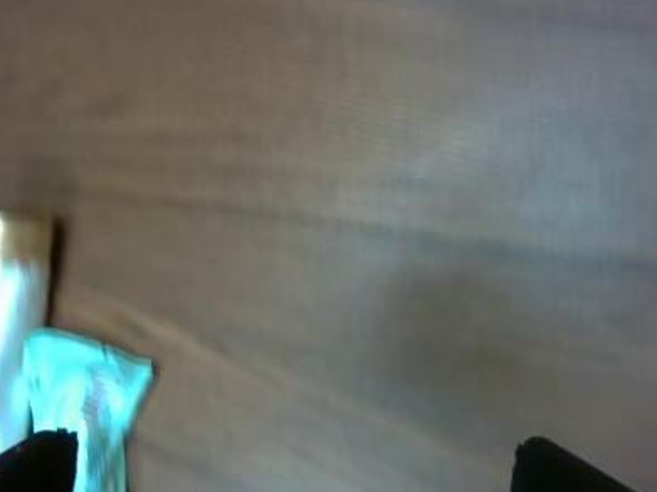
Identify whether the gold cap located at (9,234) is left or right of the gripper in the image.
Left.
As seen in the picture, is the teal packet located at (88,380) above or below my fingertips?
Above.
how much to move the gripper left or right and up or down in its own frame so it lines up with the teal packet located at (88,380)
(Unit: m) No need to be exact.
Left: 0.12 m / down: 0.12 m.
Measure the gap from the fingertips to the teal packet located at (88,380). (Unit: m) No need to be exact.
Around 0.25 m.
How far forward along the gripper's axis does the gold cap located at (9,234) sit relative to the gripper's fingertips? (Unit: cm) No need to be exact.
Around 21 cm.
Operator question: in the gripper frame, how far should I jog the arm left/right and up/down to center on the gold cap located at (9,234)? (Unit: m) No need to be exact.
Left: 0.16 m / down: 0.04 m.
